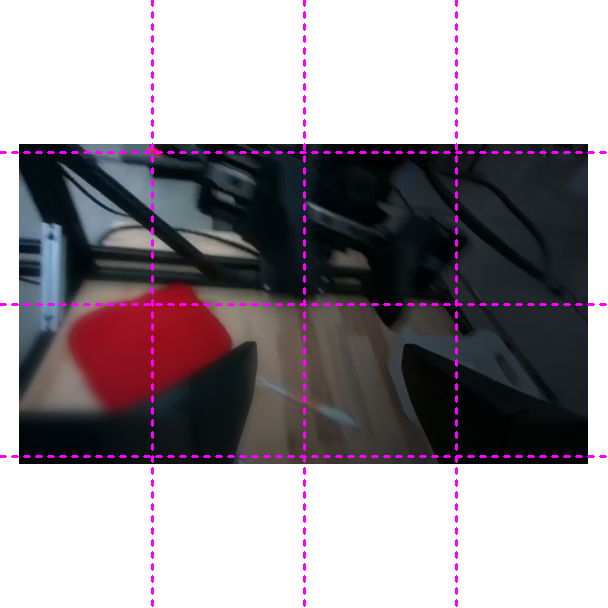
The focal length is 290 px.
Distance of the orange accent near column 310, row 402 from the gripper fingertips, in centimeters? 33.9 cm
